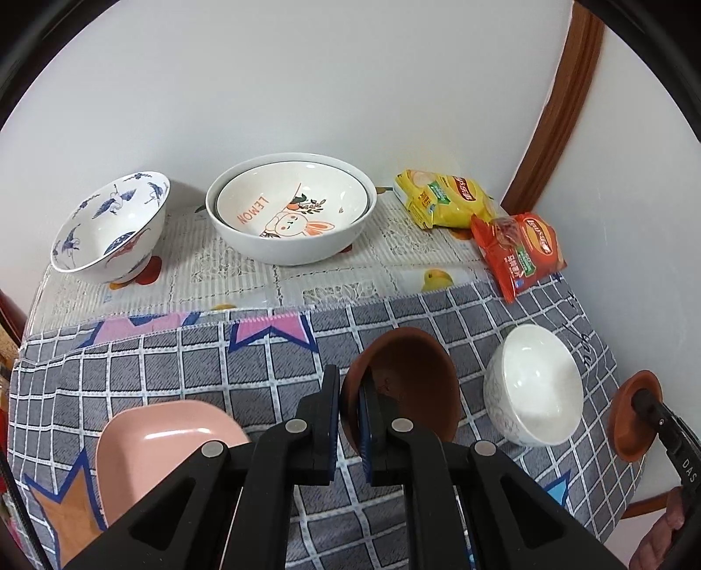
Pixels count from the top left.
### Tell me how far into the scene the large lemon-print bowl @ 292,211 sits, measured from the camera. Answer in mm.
Around 337 millimeters.

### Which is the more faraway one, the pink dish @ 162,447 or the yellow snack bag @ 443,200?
I think the yellow snack bag.

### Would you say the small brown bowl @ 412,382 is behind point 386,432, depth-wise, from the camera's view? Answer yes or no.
Yes.

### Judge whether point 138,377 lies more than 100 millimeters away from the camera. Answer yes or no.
Yes.

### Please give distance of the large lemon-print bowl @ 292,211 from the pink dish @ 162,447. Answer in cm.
Estimated: 30.8 centimeters.

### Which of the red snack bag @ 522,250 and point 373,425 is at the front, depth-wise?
Point 373,425 is nearer.

